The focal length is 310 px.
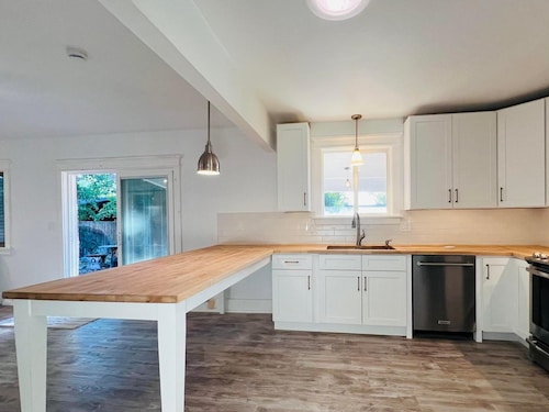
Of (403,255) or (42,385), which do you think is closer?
(42,385)

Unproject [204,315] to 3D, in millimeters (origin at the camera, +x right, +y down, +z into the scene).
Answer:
(-879, 1417, 4000)

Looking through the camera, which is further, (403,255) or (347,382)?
(403,255)

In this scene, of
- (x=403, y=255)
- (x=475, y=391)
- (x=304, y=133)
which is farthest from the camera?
(x=304, y=133)

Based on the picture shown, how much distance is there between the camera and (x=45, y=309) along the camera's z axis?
157 cm

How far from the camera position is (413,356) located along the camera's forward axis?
8.49 feet

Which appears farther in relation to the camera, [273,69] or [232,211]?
[232,211]

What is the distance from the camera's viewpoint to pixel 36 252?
483 centimetres

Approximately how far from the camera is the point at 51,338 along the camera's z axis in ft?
11.1

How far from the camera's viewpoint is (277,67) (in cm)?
250

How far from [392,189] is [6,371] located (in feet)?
13.4

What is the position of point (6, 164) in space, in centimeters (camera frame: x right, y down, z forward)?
(-392, -60, 493)

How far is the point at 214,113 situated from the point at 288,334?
2.61m

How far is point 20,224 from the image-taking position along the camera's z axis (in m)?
4.87

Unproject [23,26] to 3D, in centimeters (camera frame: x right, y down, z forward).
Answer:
(-157, -112, 215)

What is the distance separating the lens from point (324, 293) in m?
3.24

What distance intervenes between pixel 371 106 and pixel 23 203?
508 cm

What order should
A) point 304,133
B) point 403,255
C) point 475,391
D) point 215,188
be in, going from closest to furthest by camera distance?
1. point 475,391
2. point 403,255
3. point 304,133
4. point 215,188

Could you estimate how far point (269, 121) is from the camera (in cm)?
370

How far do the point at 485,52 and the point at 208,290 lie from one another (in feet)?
8.21

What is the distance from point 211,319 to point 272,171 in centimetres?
202

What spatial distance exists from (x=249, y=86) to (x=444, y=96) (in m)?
1.88

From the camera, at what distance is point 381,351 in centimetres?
273
